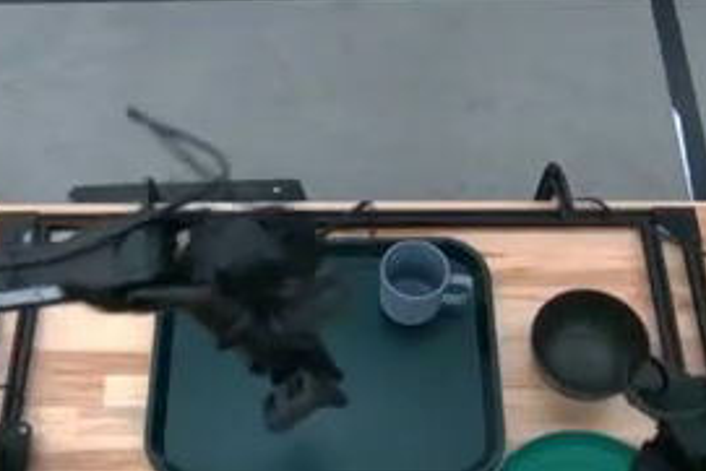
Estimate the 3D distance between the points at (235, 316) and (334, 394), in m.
0.135
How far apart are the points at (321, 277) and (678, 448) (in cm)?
36.7
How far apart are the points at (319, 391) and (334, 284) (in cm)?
9.3
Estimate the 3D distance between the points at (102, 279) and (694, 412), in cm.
47.8
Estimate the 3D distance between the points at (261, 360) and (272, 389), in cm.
3.8
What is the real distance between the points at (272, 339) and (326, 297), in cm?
6.3
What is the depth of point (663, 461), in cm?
73.6
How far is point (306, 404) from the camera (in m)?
0.686
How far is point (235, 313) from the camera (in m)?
0.700
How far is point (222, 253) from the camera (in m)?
0.652
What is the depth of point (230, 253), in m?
0.654
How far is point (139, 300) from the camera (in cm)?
64.0
